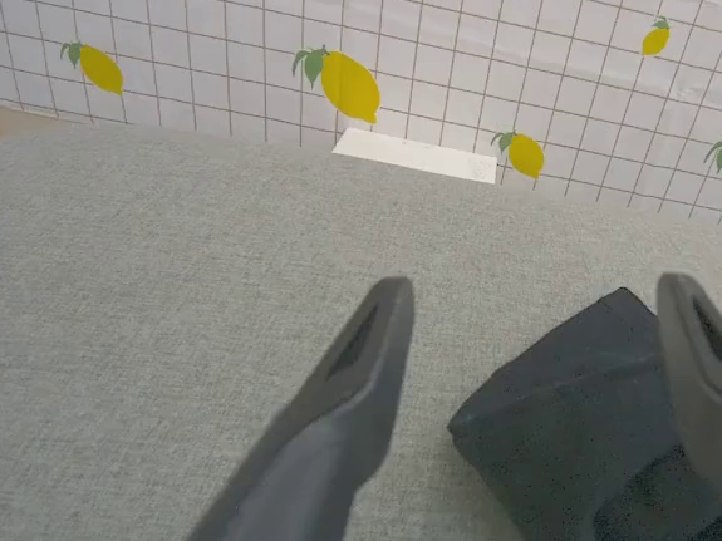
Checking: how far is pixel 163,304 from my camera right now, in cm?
Roughly 27.1 cm.

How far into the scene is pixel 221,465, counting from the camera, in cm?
20.8 cm or so.

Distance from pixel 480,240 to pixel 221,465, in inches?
Estimated: 6.5 in.

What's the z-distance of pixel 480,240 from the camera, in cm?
Estimated at 31.4 cm.

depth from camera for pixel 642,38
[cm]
Depth: 74.1 cm.

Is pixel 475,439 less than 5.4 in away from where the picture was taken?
no

